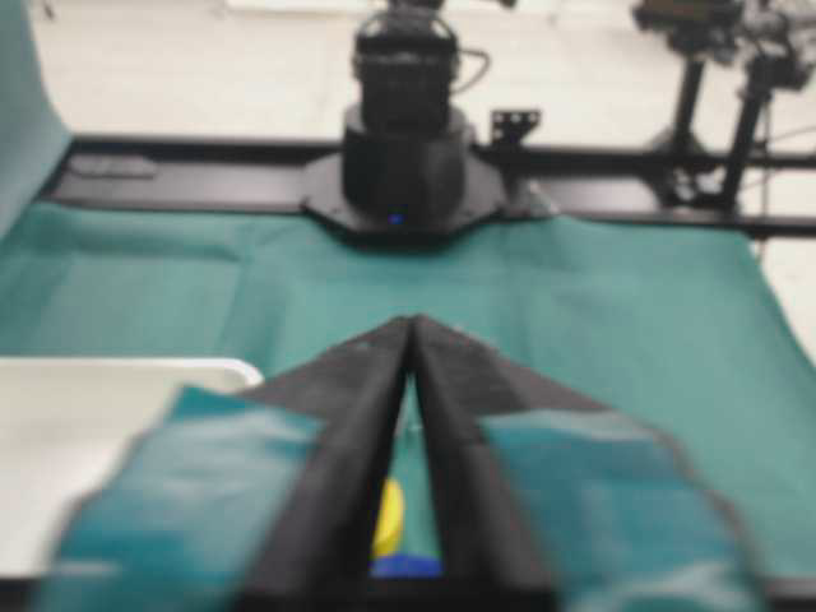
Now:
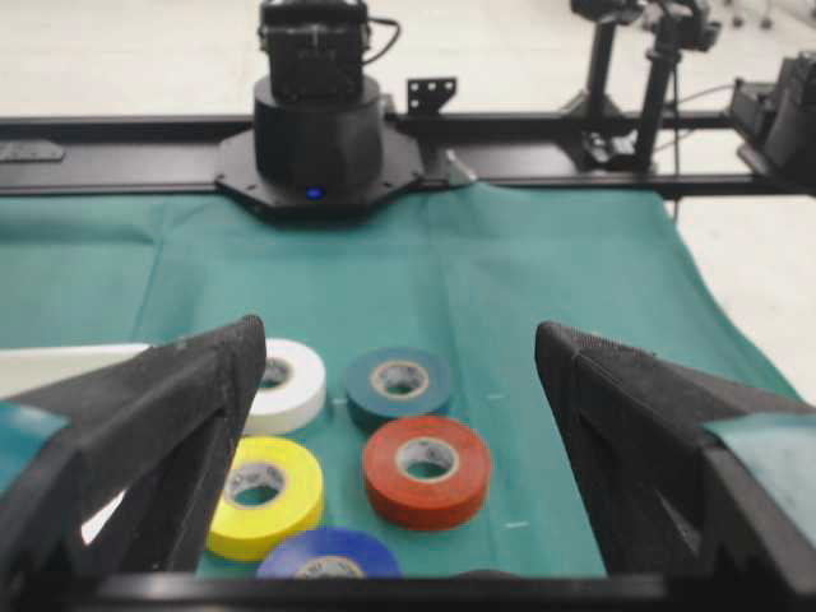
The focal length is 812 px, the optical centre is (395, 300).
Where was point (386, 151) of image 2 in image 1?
[470, 180]
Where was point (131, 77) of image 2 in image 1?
[216, 98]
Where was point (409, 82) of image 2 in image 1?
[493, 113]
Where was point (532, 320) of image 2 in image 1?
[611, 357]
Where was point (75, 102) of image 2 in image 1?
[162, 121]
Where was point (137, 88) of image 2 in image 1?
[220, 109]
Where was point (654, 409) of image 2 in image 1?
on the gripper
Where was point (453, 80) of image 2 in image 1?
[537, 113]
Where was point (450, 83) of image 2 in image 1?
[534, 115]
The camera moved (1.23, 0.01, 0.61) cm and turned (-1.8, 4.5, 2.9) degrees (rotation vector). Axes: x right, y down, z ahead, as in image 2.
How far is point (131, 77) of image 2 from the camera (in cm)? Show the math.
Match in image 1: (216, 98)
Lens distortion: small
Corrected for the turn = (216, 98) rotated by (1.8, -4.5, -2.9) degrees = (135, 77)
Parallax in x = 135 − 131 = 4 px, too small to triangulate
Depth ≈ 294.8 cm
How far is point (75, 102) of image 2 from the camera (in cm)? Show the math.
Match in image 1: (162, 121)
Lens distortion: small
Corrected for the turn = (162, 121) rotated by (1.8, -4.5, -2.9) degrees = (79, 103)
Parallax in x = 79 − 75 = 4 px, too small to triangulate
Depth ≈ 274.6 cm
